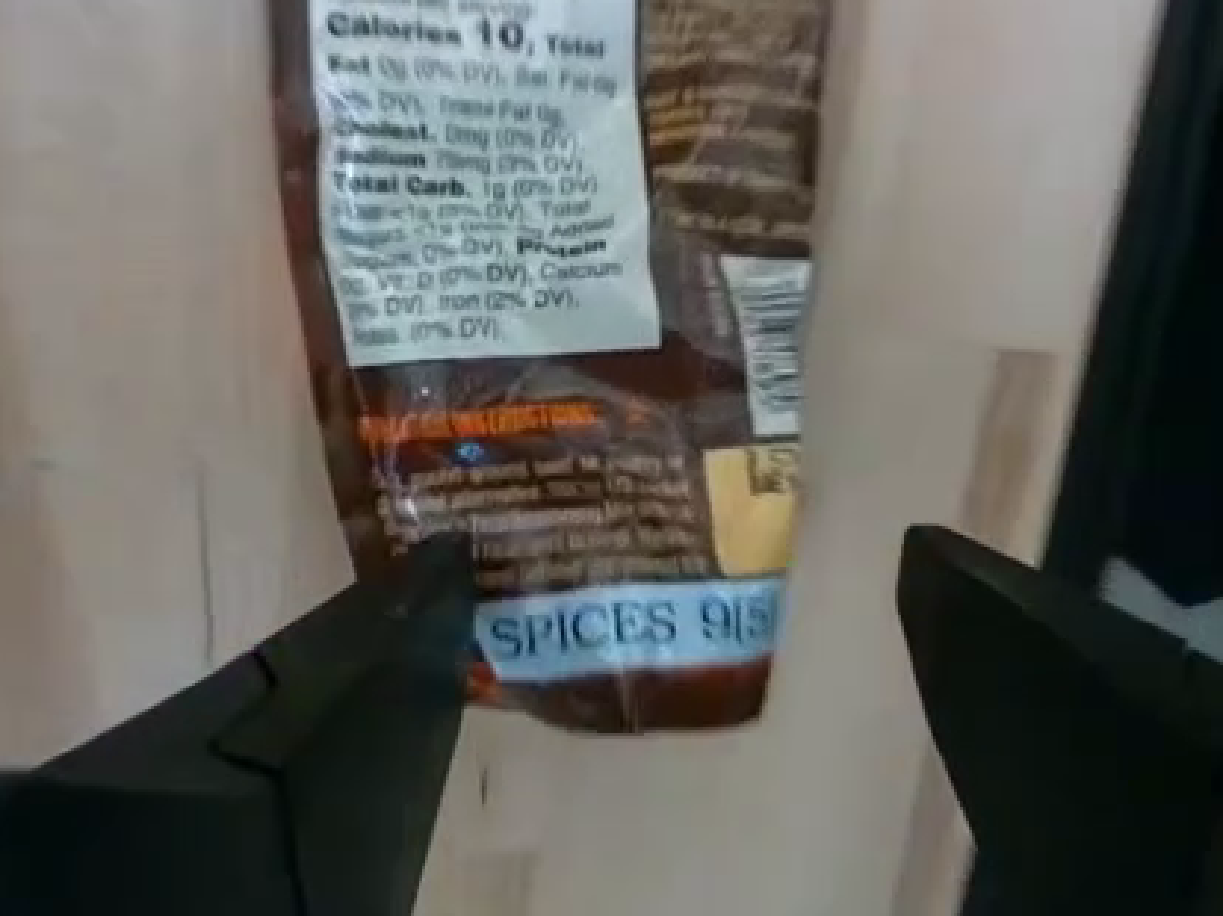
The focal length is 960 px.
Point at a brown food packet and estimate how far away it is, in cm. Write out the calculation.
Position in the image: (571, 302)
Edge pixels: (299, 295), (804, 295)
Apparent size = 804 - 299 = 505 px
Physical size ≈ 6.2 cm
Distance from the camera = focal length * physical size / apparent size = 960 * 6.2 / 505 = 11.8 cm
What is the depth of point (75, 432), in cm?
11.5
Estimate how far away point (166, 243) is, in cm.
11.5
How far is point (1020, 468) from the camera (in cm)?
18.4
